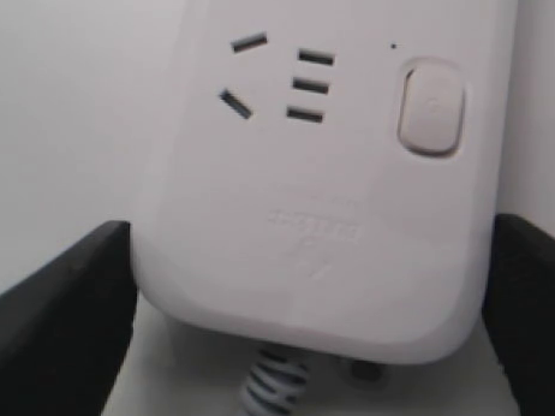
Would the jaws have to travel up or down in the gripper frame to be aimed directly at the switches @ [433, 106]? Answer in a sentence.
For pointing at the switches @ [433, 106], the required vertical shift in the gripper frame is up.
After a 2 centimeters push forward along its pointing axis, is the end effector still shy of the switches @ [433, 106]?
No.
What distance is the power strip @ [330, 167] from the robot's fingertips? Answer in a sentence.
Right now, the power strip @ [330, 167] is 26 millimeters from the gripper tips.
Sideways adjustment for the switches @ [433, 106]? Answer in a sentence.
I need to move sideways to line up with the switches @ [433, 106], and the move is 24 millimeters right.
